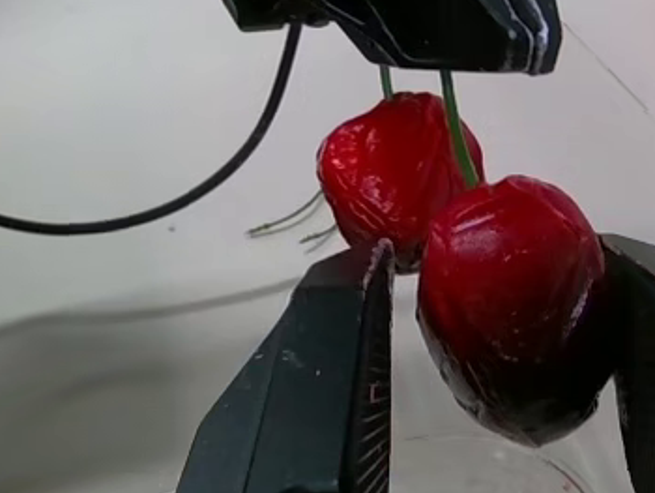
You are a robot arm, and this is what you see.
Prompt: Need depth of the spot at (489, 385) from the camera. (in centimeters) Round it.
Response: 8

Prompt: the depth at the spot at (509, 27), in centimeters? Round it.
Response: 7

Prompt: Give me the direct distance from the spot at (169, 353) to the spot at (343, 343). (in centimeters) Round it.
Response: 27

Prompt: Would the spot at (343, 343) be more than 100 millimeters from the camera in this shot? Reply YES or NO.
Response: NO

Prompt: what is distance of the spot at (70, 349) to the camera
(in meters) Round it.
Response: 0.33

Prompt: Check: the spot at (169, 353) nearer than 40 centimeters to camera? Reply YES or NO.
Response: YES

